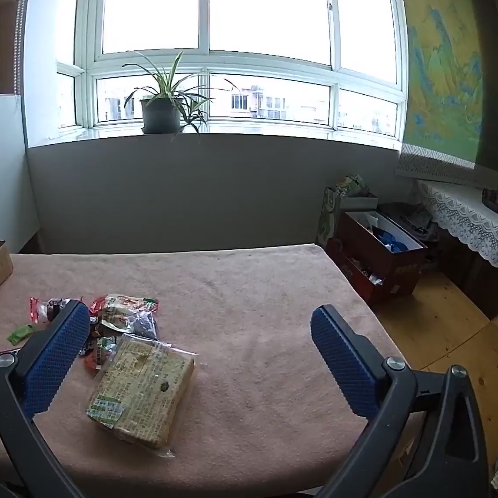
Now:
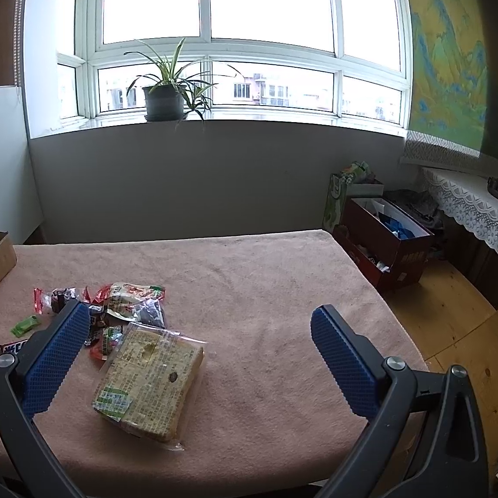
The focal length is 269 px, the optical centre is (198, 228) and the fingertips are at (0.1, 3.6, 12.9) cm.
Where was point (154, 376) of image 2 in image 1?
[146, 385]
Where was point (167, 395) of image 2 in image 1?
[159, 404]
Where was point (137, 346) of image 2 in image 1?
[130, 356]
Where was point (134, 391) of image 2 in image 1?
[127, 399]
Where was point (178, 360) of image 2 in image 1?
[169, 371]
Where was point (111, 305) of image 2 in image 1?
[106, 316]
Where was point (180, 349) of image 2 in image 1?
[172, 360]
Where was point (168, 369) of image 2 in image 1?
[160, 379]
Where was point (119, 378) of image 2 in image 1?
[112, 387]
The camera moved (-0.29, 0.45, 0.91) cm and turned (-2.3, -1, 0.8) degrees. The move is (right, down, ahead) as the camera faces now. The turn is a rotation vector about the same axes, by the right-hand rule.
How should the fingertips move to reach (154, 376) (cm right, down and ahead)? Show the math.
Match in image 1: (146, 385)
Lens distortion: too large to triangulate
Depth ≈ 21.8 cm
Right of the camera ≈ -4.0 cm
Down from the camera ≈ 13.6 cm
From the fingertips = (right, down, depth) - fingertips = (-4.0, 13.6, 21.8) - (0.1, 3.6, 12.9) = (-4.1, 10.0, 8.9) cm
Between the fingers? no
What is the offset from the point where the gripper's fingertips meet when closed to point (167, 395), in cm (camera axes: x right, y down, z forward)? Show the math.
Match in image 1: (159, 404)
Lens distortion: too large to triangulate
Depth ≈ 20.4 cm
Right of the camera ≈ -2.7 cm
Down from the camera ≈ 14.9 cm
From the fingertips = (right, down, depth) - fingertips = (-2.7, 14.9, 20.4) - (0.1, 3.6, 12.9) = (-2.8, 11.3, 7.5) cm
Between the fingers? no
